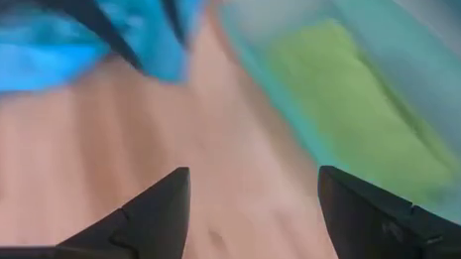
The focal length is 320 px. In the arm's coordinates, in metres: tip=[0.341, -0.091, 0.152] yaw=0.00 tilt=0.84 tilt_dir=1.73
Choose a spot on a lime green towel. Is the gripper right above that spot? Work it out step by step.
Lime green towel: at (363, 112)
Where the gripper would land: (270, 238)
Error right in the picture: about 0.077 m
Error up in the picture: about 0.084 m
Picture right, in the arm's axes = (cos(yaw), sin(yaw)) = (cos(0.00), sin(0.00)) = (1.000, 0.000)
Picture up, in the arm's axes = (-sin(yaw), cos(yaw)) = (0.000, 1.000)
Move = error right * picture right + error up * picture up = 0.077 * (1.000, 0.000) + 0.084 * (0.000, 1.000) = (0.077, 0.084) m
Target = tip + move = (0.341, -0.091) + (0.077, 0.084) = (0.418, -0.007) m
Length of the move = sqrt(0.077^2 + 0.084^2) = 0.114 m
Lined up (within 0.02 m)? 0.114 >= 0.02, so no
